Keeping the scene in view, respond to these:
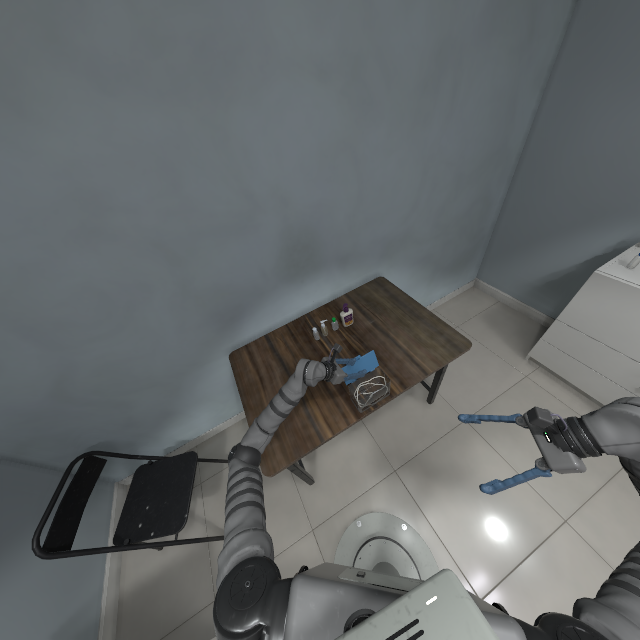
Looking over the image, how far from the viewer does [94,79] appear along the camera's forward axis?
650 mm

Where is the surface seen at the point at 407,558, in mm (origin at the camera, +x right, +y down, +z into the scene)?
(426, 1162, 1151)

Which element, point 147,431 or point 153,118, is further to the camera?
point 147,431

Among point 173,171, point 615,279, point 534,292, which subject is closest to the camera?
point 173,171

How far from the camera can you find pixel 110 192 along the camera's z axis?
0.80 metres

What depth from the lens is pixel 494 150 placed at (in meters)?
1.48

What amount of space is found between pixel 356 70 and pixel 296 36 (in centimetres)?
25.5

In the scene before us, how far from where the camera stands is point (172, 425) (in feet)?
5.30

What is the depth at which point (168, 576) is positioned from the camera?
4.515ft

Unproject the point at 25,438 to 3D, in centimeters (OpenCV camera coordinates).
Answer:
(-147.0, 59.2, 117.9)

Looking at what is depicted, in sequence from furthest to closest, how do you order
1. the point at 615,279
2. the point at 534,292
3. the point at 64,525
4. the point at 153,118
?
the point at 534,292
the point at 615,279
the point at 64,525
the point at 153,118

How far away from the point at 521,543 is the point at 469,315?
5.218 feet

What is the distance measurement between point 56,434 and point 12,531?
410mm

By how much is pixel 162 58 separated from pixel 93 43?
0.509ft

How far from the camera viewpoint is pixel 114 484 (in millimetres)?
1684

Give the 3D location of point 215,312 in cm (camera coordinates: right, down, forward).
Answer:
(-55.4, -4.0, 125.2)

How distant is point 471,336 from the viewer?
205.4cm

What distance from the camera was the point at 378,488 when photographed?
1.47 metres

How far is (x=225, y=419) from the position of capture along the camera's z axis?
1.85 meters

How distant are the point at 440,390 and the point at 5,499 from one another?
2532 mm

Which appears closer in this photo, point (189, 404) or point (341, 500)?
point (341, 500)

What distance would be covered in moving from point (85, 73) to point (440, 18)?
1.27 m

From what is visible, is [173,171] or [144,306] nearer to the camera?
[173,171]
